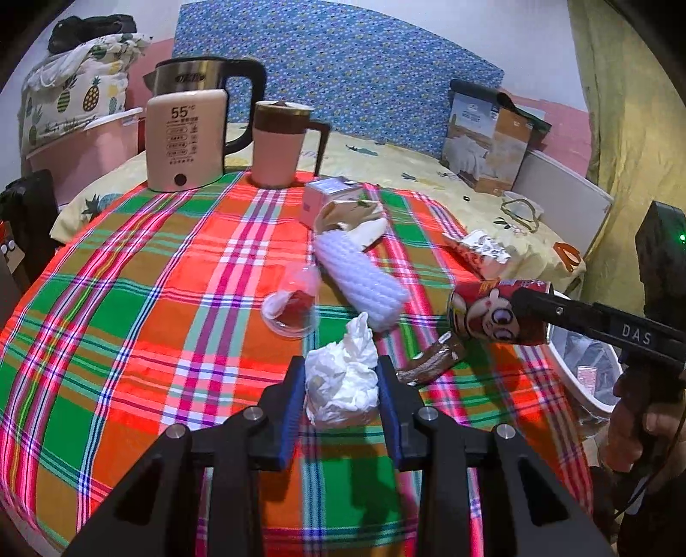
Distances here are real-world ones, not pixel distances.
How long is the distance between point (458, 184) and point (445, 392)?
3.954 ft

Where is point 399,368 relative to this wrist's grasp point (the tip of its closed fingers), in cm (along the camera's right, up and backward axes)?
(4.3, -1.8, -5.3)

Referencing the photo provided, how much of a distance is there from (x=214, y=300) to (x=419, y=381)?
0.17 metres

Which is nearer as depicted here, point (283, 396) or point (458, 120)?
point (283, 396)

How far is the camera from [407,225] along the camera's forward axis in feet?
1.22

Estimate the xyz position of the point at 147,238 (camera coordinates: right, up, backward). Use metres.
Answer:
(-0.209, 0.062, -0.228)

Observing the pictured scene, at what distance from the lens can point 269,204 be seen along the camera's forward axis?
1.100 ft

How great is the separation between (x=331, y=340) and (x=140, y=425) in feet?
0.47

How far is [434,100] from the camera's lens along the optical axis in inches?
45.76

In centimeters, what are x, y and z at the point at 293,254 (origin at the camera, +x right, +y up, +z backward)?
(-4.6, 4.0, -25.8)

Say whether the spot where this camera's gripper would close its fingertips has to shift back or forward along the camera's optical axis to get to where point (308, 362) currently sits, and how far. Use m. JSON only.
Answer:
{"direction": "back", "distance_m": 0.022}

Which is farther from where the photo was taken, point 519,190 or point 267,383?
point 519,190

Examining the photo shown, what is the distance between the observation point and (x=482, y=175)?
3.640 feet

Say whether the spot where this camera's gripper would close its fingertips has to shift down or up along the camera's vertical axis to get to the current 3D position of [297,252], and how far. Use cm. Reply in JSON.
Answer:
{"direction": "up", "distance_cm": 7.8}

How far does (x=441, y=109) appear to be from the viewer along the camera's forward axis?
3.943ft

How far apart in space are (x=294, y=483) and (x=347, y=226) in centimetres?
24.5

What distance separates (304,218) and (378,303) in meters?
0.16

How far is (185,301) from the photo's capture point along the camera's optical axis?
18.6 cm

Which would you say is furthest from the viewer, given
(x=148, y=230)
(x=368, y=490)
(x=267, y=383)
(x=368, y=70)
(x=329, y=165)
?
(x=368, y=70)

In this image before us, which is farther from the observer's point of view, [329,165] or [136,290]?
[329,165]

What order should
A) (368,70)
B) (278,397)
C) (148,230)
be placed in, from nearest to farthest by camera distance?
(278,397)
(148,230)
(368,70)

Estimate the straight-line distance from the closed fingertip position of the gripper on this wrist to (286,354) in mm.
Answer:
56

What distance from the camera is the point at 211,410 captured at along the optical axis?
0.13 m

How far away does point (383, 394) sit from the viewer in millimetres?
93

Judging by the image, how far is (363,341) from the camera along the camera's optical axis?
0.11m

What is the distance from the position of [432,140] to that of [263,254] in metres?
1.56

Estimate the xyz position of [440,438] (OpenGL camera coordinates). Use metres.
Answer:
(0.029, -0.040, -0.063)
